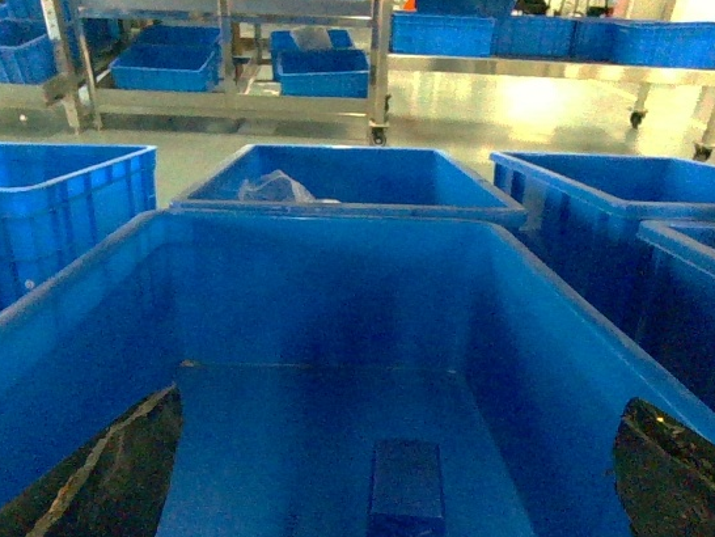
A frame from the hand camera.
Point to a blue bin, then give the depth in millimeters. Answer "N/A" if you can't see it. (80, 351), 328 mm
